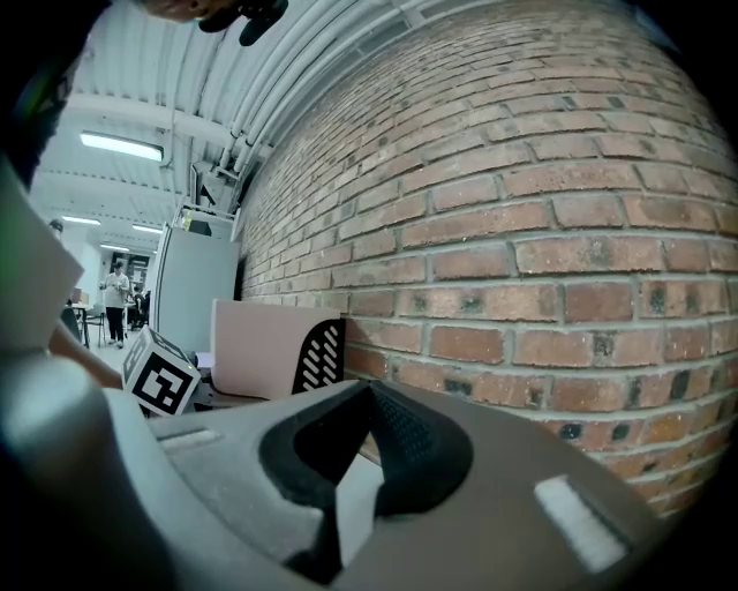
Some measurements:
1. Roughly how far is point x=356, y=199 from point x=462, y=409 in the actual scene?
About 45.3 cm, straight-line.
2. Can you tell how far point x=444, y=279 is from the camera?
25.8 cm or so.
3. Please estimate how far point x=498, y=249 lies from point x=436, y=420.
About 24.2 cm apart.
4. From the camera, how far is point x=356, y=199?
Looks like 40.6 cm.
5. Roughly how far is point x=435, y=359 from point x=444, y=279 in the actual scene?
Estimated: 12.5 cm.
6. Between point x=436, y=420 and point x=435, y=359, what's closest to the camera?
Point x=436, y=420 sits closer.
